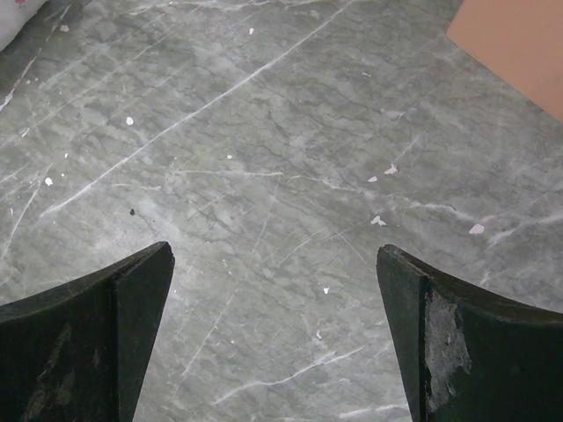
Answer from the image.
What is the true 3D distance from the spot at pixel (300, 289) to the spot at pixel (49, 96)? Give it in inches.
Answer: It's about 11.3 in.
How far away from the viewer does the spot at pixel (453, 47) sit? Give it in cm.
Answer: Roughly 26.6 cm from the viewpoint.
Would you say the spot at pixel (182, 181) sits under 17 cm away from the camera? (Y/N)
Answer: N
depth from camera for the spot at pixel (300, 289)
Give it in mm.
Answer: Estimated at 276 mm.
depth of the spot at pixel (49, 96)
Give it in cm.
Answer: Its depth is about 31.5 cm.
